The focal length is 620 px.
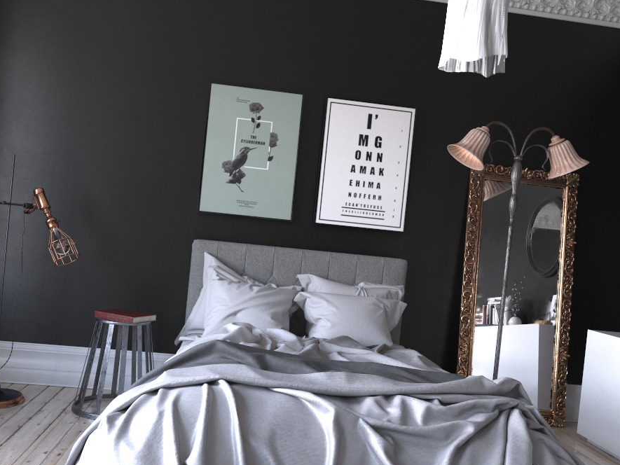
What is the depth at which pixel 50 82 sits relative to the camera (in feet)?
16.4

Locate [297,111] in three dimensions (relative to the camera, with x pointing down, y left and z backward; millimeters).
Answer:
(-1006, 106, -5208)

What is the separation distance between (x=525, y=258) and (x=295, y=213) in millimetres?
2033

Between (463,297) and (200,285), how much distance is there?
87.4 inches

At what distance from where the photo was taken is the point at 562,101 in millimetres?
5560

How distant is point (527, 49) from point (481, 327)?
2.46 meters

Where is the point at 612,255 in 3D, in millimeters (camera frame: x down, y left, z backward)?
(212, -2711, -5618)

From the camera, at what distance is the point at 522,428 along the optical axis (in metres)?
2.68

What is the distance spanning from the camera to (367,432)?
101 inches

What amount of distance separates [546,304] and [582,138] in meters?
1.52

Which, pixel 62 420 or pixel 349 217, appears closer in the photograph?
pixel 62 420

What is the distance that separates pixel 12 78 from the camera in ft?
16.3

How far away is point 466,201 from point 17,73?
152 inches

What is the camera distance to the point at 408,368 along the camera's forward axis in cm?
333

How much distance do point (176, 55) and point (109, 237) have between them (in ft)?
5.22

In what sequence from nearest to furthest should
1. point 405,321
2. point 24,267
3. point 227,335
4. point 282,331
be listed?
1. point 227,335
2. point 282,331
3. point 24,267
4. point 405,321

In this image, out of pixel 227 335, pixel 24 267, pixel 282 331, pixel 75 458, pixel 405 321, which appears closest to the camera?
pixel 75 458

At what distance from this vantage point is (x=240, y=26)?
520 cm

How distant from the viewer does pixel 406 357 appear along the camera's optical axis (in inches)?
159

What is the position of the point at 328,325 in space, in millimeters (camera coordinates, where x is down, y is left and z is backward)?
(679, -132, -4494)

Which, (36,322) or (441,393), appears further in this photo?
(36,322)

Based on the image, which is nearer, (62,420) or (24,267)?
(62,420)

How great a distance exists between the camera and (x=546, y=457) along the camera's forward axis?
2669 millimetres
